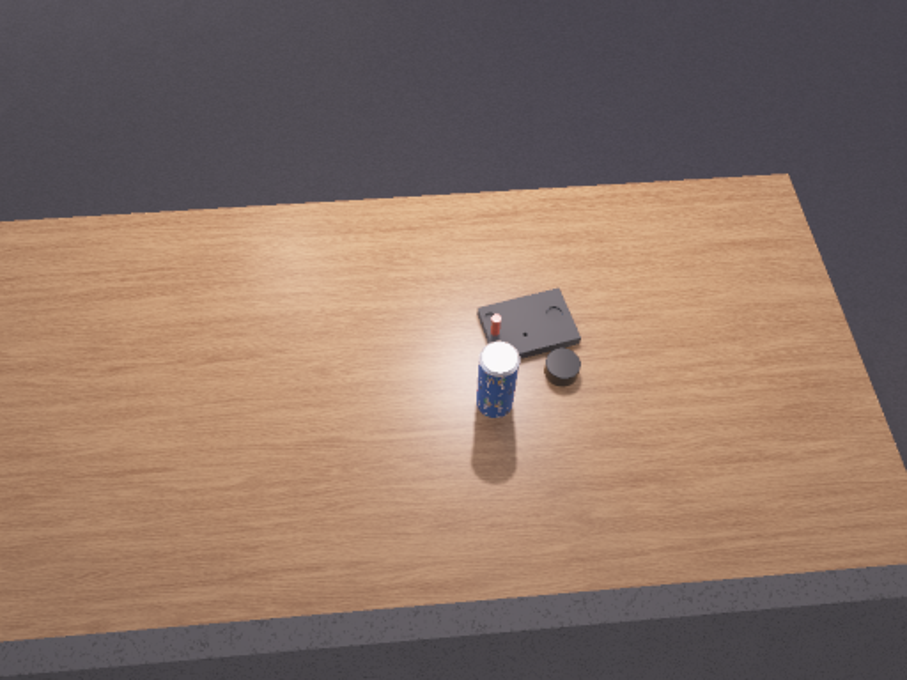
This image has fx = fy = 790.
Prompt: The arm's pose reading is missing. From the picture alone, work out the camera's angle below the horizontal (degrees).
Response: 59

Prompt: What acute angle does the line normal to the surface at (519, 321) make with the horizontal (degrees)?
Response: 90

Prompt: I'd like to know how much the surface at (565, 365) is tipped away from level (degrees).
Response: 1

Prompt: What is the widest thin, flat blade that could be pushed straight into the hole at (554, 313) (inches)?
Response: 1

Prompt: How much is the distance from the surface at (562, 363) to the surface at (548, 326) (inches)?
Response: 3

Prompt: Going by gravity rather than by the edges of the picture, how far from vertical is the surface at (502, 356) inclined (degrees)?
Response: 90

